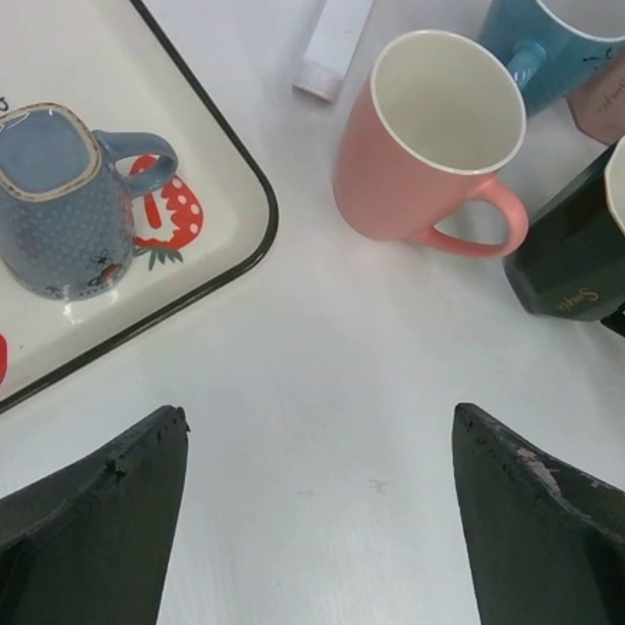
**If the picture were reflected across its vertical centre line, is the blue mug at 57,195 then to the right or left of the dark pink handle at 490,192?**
Right.

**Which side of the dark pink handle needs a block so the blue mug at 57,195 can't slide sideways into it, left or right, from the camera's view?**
Left.

